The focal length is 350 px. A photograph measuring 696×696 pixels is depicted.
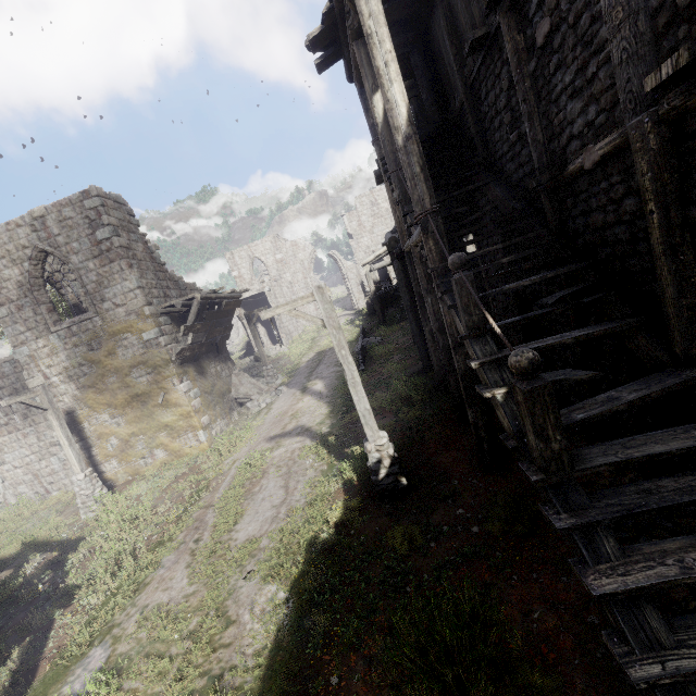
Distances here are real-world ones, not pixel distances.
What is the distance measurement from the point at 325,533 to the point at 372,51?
911 cm

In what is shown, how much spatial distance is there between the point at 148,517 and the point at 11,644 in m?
3.79

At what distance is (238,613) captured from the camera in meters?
5.84

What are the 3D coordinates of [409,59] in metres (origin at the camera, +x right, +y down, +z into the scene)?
(1.83, -8.59, 10.35)

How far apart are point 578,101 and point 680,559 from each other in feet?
17.8

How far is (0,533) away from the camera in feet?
51.3

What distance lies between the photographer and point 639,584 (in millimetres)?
2873

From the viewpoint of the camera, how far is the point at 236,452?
43.0 feet

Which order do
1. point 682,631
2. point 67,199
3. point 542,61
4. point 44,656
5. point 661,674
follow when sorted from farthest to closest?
point 67,199, point 44,656, point 542,61, point 682,631, point 661,674

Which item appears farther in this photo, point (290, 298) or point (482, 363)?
point (290, 298)

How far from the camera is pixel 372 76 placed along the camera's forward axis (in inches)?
320

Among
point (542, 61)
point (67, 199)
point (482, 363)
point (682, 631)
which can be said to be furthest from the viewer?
point (67, 199)

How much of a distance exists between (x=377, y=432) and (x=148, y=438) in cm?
1177

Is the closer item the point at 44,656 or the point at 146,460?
the point at 44,656

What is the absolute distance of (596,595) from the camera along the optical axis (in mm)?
2918

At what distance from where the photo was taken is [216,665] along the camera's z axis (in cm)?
508

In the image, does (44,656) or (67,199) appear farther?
(67,199)

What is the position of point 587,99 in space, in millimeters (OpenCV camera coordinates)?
(3098, -3210, 4496)

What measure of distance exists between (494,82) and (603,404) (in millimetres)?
6495

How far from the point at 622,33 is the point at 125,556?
524 inches

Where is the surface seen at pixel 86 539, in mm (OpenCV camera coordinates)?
(-8942, 6563, 11898)

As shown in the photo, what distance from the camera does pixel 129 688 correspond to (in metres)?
5.25

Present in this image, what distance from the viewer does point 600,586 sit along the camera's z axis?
2.96 meters
